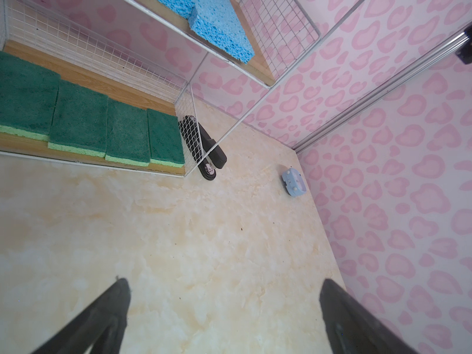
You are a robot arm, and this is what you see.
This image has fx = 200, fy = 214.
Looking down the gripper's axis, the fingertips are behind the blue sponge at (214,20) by 17.0 centimeters.
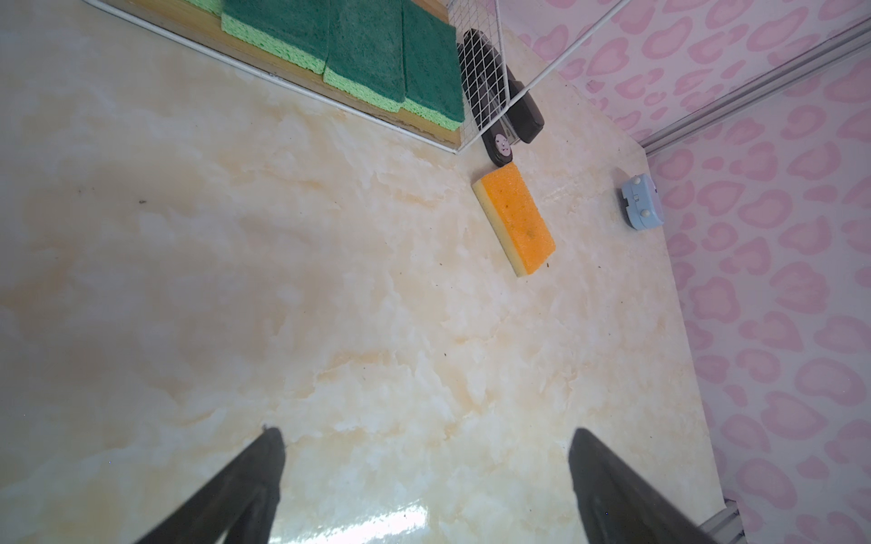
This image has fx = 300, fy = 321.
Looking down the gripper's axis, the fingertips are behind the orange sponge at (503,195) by 28.3 centimeters.
